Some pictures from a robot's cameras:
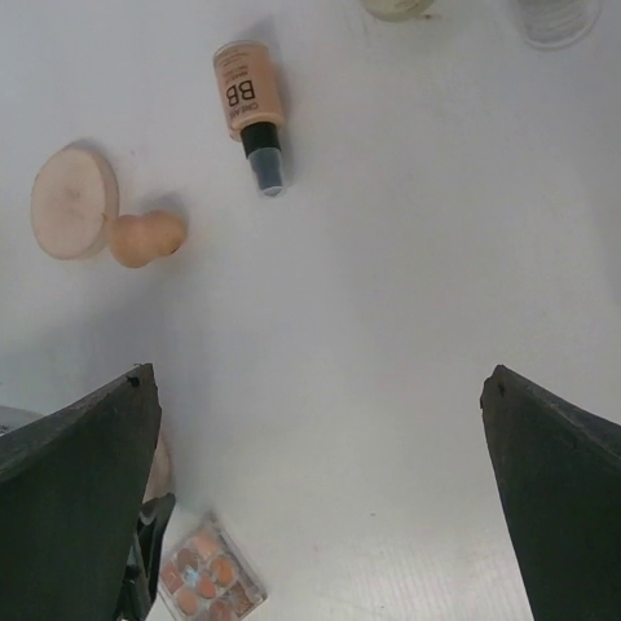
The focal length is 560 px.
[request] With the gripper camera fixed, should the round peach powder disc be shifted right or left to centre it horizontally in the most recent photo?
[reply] Right.
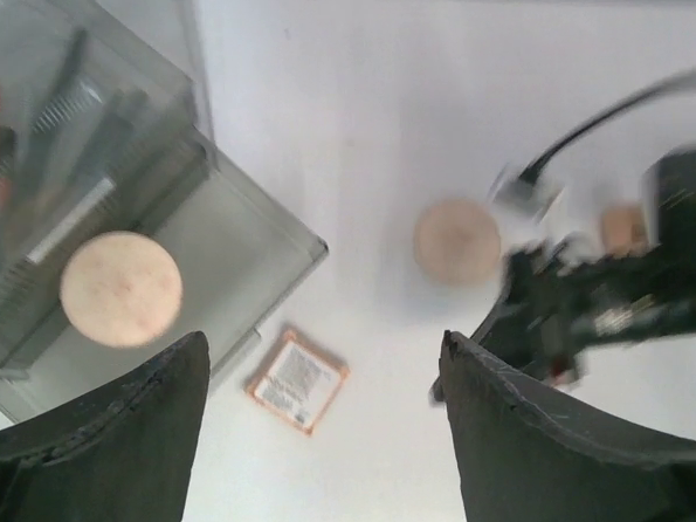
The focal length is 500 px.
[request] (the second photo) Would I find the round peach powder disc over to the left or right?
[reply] Left.
